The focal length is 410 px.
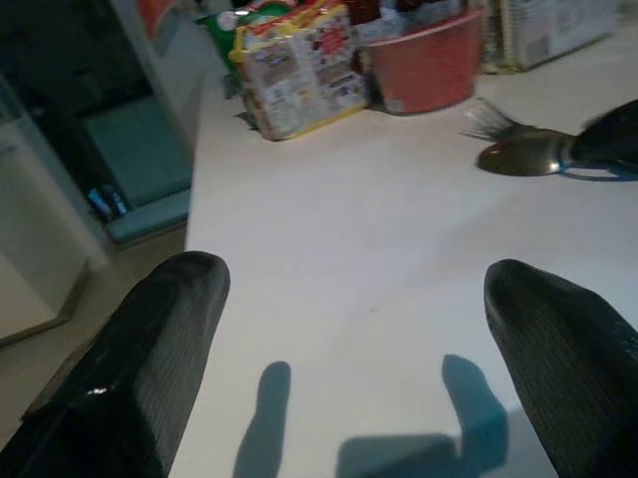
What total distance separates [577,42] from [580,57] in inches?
1.01

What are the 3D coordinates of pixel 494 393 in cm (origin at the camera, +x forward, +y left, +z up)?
(14.6, -6.3, -5.6)

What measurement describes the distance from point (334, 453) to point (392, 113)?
1.295 feet

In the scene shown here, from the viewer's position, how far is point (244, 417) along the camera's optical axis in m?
0.171

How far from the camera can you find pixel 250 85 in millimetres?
476

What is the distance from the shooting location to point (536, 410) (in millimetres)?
77

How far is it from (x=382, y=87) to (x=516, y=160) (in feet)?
0.711

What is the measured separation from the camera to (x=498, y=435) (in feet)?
0.459

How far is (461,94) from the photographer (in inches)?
16.76

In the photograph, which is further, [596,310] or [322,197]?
[322,197]

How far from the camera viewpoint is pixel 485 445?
0.459 feet

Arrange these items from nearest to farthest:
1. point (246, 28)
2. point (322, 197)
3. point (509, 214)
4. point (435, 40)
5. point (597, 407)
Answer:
point (597, 407)
point (509, 214)
point (322, 197)
point (435, 40)
point (246, 28)

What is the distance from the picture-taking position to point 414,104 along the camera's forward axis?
0.434 metres

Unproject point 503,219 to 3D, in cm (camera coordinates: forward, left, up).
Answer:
(23.3, -10.5, 1.1)

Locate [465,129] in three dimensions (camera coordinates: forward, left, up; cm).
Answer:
(36.2, -12.8, 9.8)

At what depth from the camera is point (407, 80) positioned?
0.420 meters

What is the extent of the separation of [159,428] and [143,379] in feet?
0.039

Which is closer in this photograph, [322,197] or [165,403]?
[165,403]

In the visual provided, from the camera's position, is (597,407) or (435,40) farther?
(435,40)

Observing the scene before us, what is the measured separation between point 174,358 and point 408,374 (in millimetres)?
115

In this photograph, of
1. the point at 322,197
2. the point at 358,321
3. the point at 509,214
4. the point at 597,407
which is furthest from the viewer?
the point at 322,197

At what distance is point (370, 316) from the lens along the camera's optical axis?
19.9 centimetres
